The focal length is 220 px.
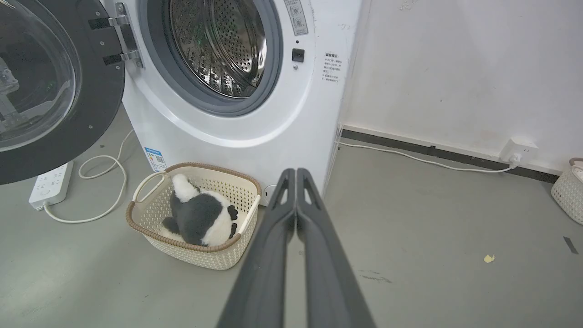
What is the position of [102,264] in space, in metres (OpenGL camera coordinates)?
(-0.492, -0.273, -0.563)

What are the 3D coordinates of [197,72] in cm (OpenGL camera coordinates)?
(-25.0, 23.7, -59.6)

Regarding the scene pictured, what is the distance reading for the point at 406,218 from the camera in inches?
28.53

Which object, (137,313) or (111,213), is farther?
(111,213)

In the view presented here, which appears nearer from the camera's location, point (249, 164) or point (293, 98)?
point (293, 98)

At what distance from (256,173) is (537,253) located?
2.842 feet

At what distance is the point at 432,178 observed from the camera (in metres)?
0.878

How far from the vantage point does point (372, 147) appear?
3.333 feet

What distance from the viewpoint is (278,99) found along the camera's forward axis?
18.84 inches

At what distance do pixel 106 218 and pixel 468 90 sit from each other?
128.7 centimetres

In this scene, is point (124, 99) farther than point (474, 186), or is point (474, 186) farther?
point (474, 186)

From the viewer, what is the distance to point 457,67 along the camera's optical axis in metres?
0.758

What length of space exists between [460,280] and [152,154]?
0.977 metres

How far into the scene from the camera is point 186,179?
622 millimetres

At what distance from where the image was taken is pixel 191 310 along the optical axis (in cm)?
49.7

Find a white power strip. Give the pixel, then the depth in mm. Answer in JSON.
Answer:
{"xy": [50, 184], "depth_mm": 733}

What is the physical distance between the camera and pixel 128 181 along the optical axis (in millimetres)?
795

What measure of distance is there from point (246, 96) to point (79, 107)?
365 millimetres
